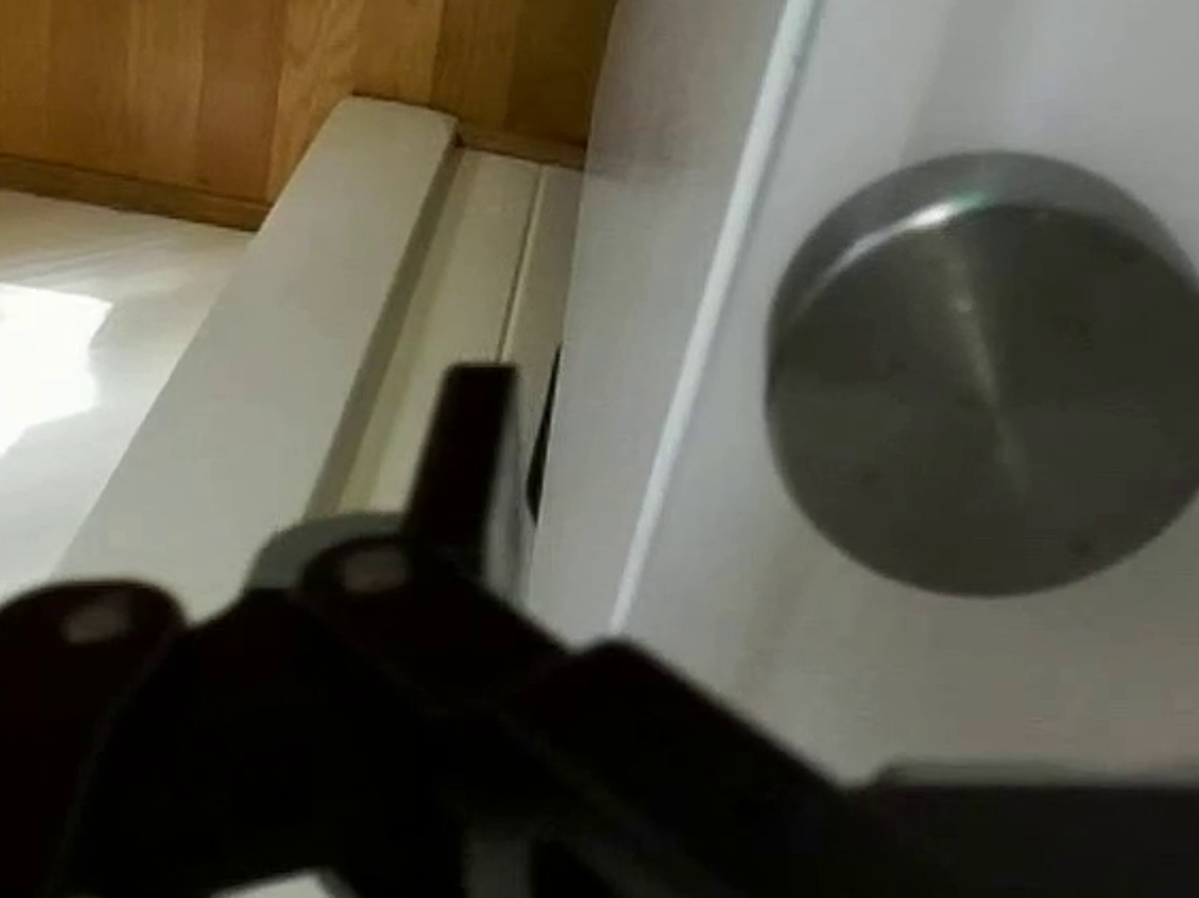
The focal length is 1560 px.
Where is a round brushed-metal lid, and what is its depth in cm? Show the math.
Location: (1000, 376)
Endpoints: (999, 153), (999, 595)
Size in pixels = 595 - 153 = 442 px
True size ≈ 4.5 cm
Depth = focal length * true size / size in pixels = 1560 * 4.5 / 442 = 15.9 cm
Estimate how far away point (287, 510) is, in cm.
67.6
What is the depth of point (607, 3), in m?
1.139
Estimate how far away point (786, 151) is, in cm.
15.5
